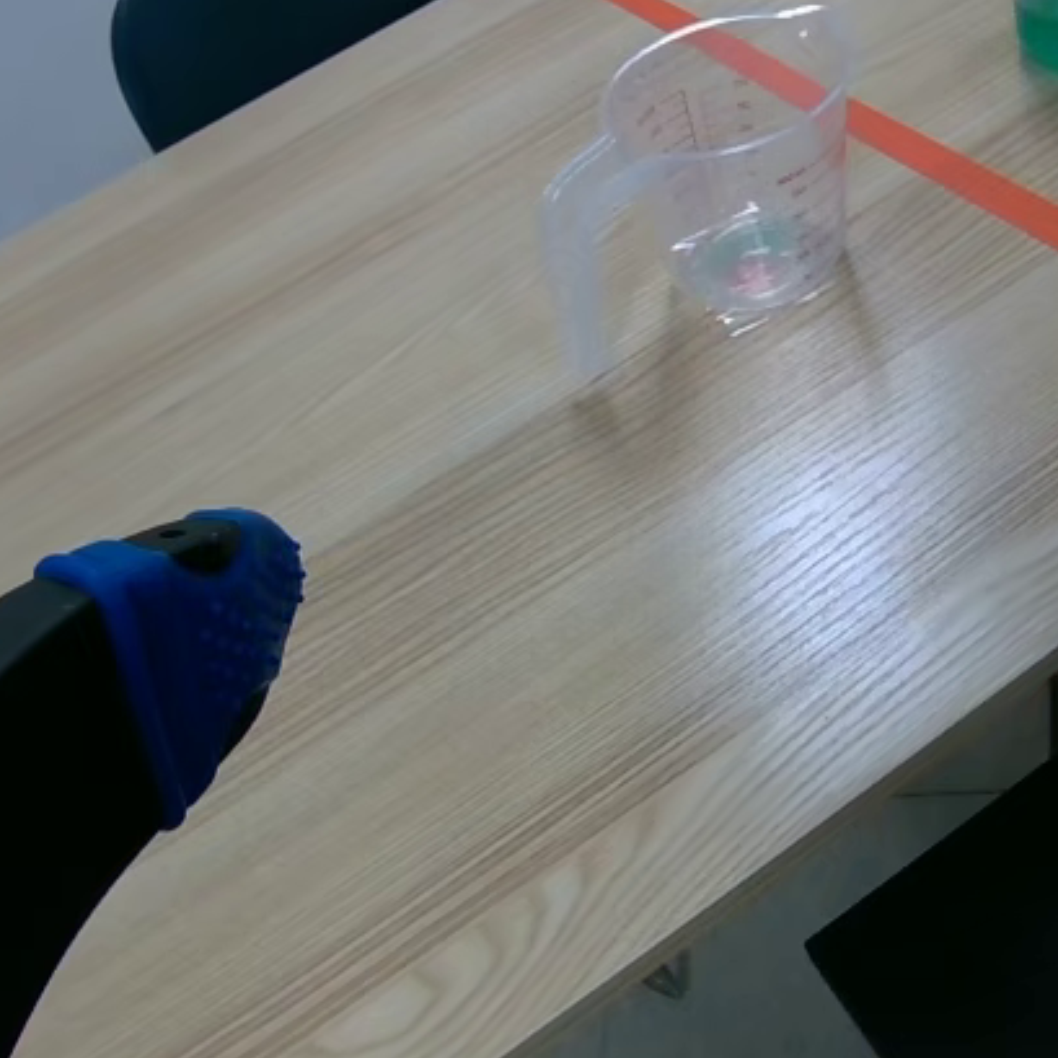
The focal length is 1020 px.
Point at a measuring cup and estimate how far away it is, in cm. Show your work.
Pixel: (730, 164)
Edges: (544, 233), (844, 134)
Apparent size = √((844 - 544)² + (233 - 134)²) = 316 px
Real size ≈ 11.3 cm
Depth = focal length × real size / apparent size = 1020 × 11.3 / 316 = 36.5 cm
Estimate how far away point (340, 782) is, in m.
0.334
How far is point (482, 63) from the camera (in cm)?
60.3
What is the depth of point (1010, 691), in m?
0.298
